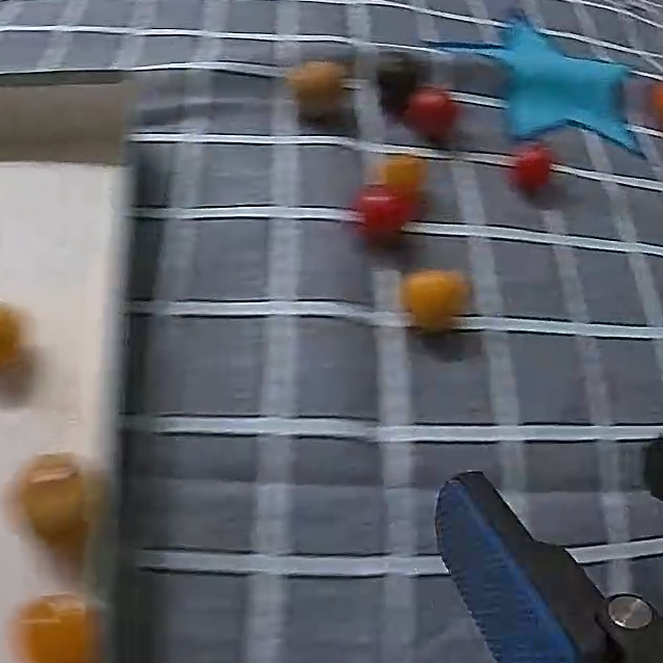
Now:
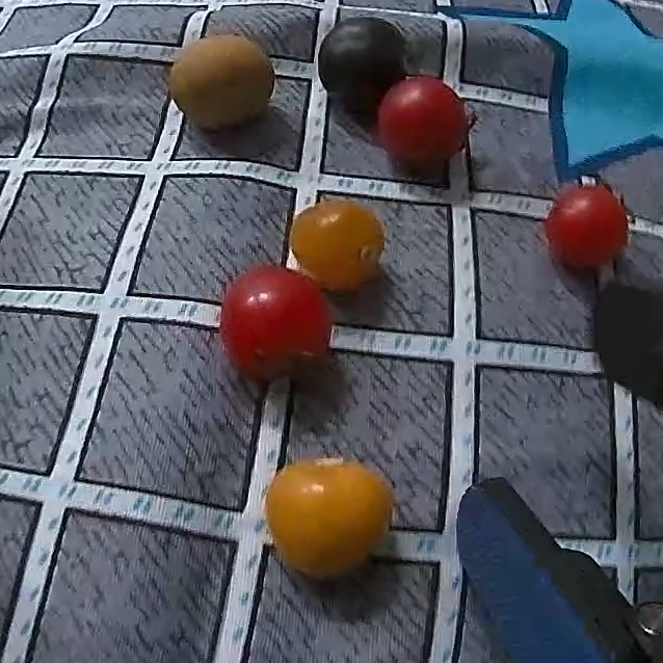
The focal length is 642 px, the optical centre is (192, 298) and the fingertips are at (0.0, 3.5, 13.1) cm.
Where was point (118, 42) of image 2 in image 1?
[232, 62]
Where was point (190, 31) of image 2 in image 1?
[278, 57]
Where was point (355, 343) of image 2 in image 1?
[415, 228]
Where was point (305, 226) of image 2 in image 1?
[387, 167]
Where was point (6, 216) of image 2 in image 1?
[190, 168]
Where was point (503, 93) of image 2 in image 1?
[475, 96]
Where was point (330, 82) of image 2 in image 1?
[380, 91]
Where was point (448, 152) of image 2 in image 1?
[447, 130]
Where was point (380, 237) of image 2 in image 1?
[422, 176]
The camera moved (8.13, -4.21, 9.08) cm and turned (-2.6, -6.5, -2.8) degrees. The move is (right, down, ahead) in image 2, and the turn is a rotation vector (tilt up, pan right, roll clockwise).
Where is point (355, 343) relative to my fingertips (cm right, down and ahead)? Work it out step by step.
Same point in image 1: (415, 228)
Lens distortion: too large to triangulate
Depth by eye ≈ 13.4 cm
Right of the camera = (x − centre x) × depth / focal length = (355 − 192) × 13.4 / 642 = 3.4 cm
Down from the camera = (y − centre y) × depth / focal length = (343 − 298) × 13.4 / 642 = 0.9 cm
Offset = (right, down, depth) − fingertips = (3.4, 0.9, 13.4) − (0.0, 3.5, 13.1) = (3.4, -2.6, 0.3) cm
Would closing now pinch that exact spot? no
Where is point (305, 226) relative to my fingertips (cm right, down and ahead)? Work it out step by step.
Same point in image 1: (387, 167)
Lens distortion: too large to triangulate
Depth by eye ≈ 13.5 cm
Right of the camera = (x − centre x) × depth / focal length = (305 − 192) × 13.5 / 642 = 2.4 cm
Down from the camera = (y − centre y) × depth / focal length = (226 − 298) × 13.5 / 642 = -1.5 cm
Offset = (right, down, depth) − fingertips = (2.4, -1.5, 13.5) − (0.0, 3.5, 13.1) = (2.4, -5.0, 0.4) cm
Would closing now pinch that exact spot? no
